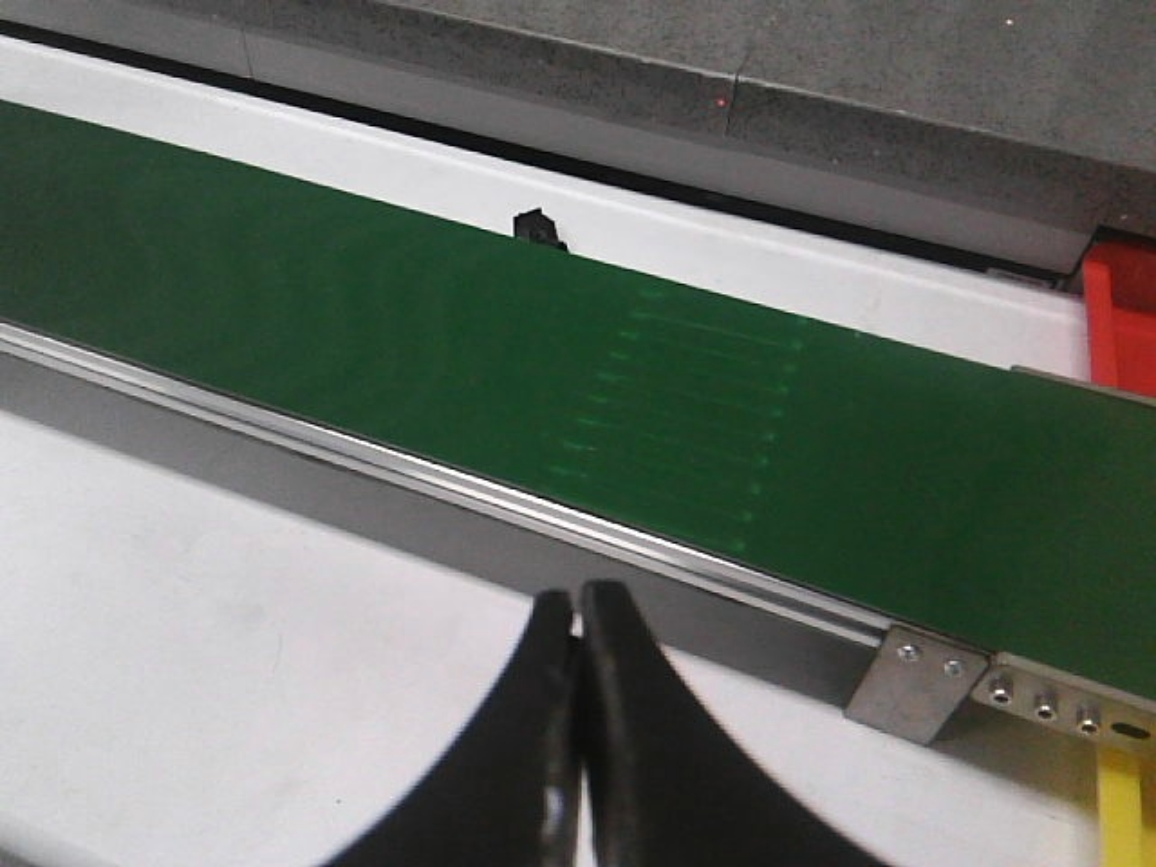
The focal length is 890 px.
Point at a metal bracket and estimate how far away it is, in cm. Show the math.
Location: (922, 676)
Edges: (873, 662), (955, 707)
Span in pixels = √((955 − 873)² + (707 − 662)²) = 94 px
Real span ≈ 3.4 cm
Distance from the camera = focal length × real span ÷ span in pixels = 890 × 3.4 ÷ 94 = 32.2 cm
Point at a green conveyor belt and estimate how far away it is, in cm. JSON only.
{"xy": [972, 501], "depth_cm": 34.6}
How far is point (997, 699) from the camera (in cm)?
30.9
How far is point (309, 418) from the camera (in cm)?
35.9
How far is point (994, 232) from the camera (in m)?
0.543
